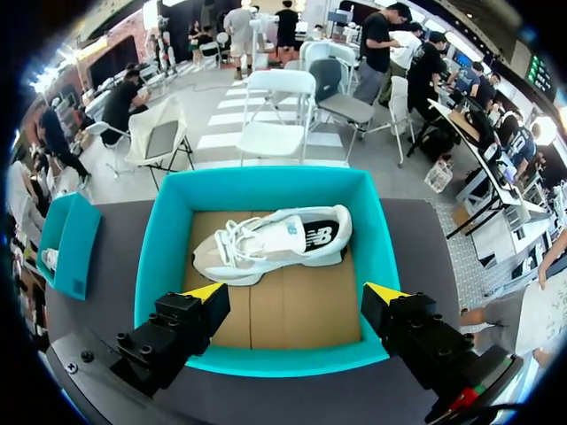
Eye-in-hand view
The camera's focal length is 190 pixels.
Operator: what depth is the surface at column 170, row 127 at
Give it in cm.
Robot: About 113.8 cm from the camera.
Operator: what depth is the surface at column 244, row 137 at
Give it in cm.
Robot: About 105.7 cm from the camera.
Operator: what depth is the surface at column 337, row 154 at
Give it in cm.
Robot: About 165.6 cm from the camera.
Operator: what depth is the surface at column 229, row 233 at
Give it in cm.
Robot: About 28.3 cm from the camera.
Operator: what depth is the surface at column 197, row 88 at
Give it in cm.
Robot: About 246.5 cm from the camera.
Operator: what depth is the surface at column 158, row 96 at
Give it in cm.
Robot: About 241.6 cm from the camera.
